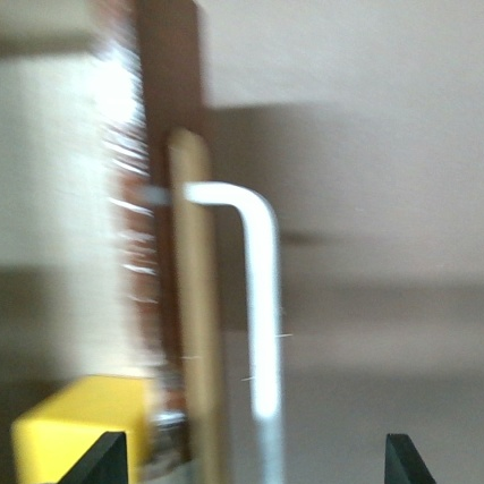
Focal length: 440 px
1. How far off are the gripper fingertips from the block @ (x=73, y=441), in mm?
77 millimetres.
